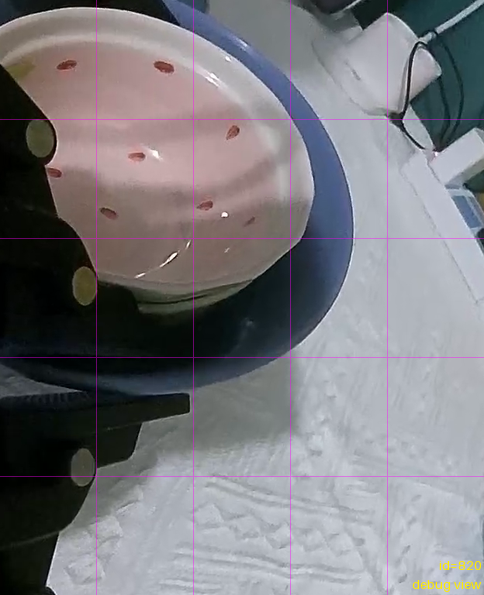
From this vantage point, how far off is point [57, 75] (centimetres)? Roughly 15.5 centimeters.
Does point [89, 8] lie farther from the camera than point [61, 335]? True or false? True.
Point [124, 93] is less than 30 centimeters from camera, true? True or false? True.
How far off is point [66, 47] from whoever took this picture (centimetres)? Roughly 14.9 centimeters.
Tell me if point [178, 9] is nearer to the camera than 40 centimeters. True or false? True.
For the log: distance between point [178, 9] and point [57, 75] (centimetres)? Roughly 6.0 centimeters.
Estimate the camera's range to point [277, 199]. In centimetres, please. Roughly 15.8 centimeters.
